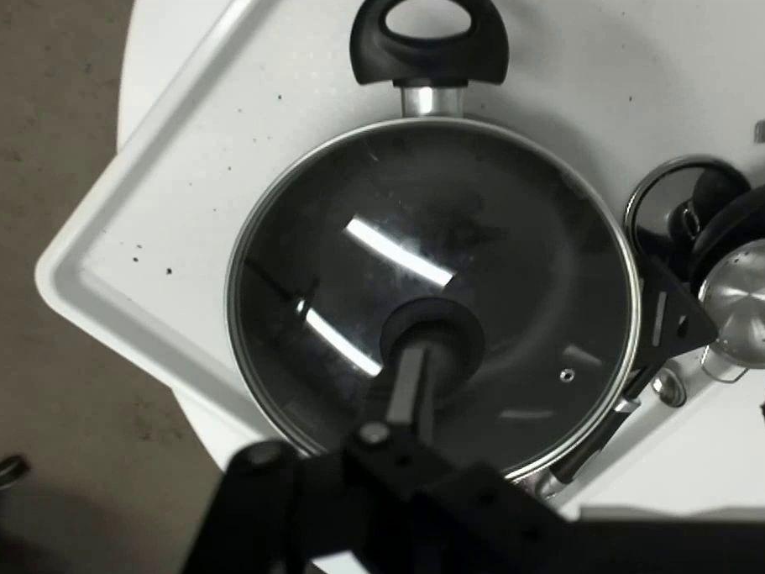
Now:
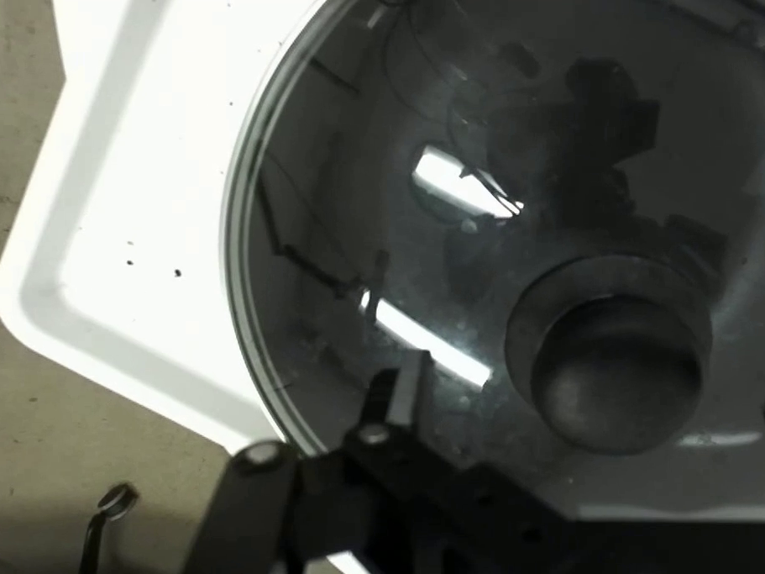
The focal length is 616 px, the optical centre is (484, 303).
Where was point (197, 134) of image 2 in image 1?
[203, 183]
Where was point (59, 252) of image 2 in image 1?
[86, 246]
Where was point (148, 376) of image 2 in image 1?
[134, 340]
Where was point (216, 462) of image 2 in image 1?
[117, 443]
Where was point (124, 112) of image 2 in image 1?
[155, 162]
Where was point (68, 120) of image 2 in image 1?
[120, 165]
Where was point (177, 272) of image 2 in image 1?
[169, 270]
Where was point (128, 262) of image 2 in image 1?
[134, 259]
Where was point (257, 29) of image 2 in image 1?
[256, 126]
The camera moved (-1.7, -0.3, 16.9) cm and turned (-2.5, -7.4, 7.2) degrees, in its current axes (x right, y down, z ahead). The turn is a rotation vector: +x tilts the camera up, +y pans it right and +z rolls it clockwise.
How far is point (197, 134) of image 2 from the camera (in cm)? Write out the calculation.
Match in image 1: (203, 183)
Lens distortion: small
With the camera's turn undone = (203, 183) rotated by (2.5, 7.4, -7.2) degrees = (279, 192)
Shift in x = 279 − 197 = 82 px
Pixels from centre = 279 − 484 = -205 px
Depth = (focal length × move right − pixels from centre × move ahead) ÷ shift = (616 × (-1.7) − (-205) × 16.9) ÷ 82 = (-1047.2 − (-3464.5)) ÷ 82 = 2417.3 ÷ 82 = 29.5 cm
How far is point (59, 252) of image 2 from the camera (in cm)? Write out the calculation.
Match in image 1: (86, 246)
Lens distortion: small
With the camera's turn undone = (86, 246) rotated by (2.5, 7.4, -7.2) degrees = (184, 266)
Shift in x = 184 − 59 = 125 px
Pixels from centre = 184 − 484 = -300 px
Depth = (focal length × move right − pixels from centre × move ahead) ÷ shift = (616 × (-1.7) − (-300) × 16.9) ÷ 125 = (-1047.2 − (-5070)) ÷ 125 = 4022.8 ÷ 125 = 32.2 cm
